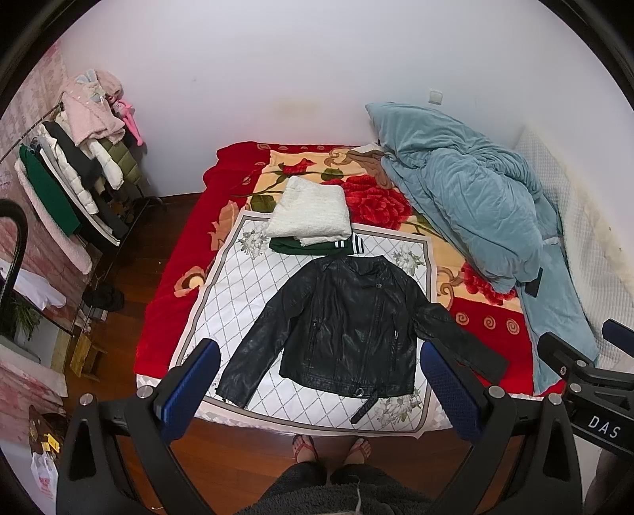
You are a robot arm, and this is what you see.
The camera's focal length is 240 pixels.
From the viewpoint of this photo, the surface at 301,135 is 129.7 cm away.
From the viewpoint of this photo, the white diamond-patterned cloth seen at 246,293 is 81.4 cm away.
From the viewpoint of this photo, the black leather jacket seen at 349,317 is 75.1 cm away.
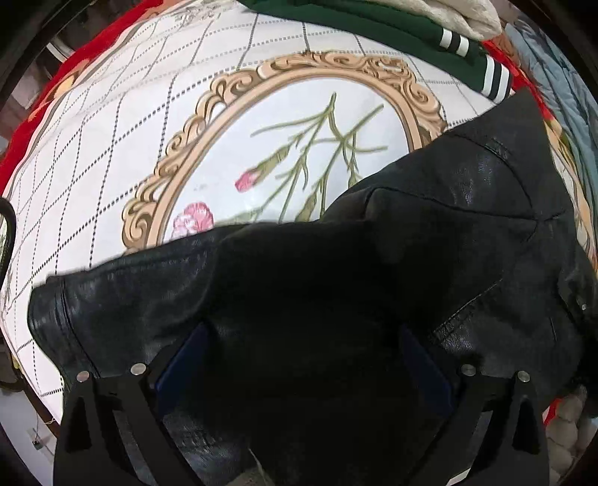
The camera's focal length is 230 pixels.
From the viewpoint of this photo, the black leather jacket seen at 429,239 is 9.5 cm away.
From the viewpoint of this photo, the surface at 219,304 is 9.5 cm away.
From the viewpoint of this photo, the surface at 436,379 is 6.2 cm away.
